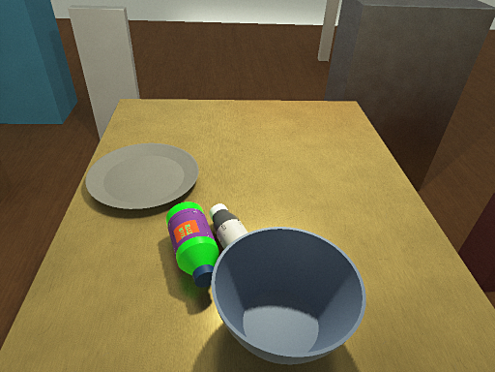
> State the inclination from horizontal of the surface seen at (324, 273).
Around 67°.
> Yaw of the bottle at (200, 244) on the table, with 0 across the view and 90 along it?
Around 70°.
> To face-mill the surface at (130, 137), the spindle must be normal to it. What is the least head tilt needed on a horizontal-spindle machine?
Around 90°.
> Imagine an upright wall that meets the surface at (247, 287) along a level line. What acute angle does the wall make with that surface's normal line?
Around 63°.
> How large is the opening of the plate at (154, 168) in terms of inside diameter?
Around 20 cm.
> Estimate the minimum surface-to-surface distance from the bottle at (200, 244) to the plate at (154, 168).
Around 5 cm.
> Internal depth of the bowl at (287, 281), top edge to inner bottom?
Around 8 cm.
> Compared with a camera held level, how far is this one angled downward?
Around 39°.
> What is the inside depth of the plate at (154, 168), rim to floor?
Around 1 cm.
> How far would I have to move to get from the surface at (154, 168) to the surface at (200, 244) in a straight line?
Around 27 cm.
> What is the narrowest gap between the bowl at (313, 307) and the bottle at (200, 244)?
Around 3 cm.
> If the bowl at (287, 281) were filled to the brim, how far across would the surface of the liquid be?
Around 16 cm.
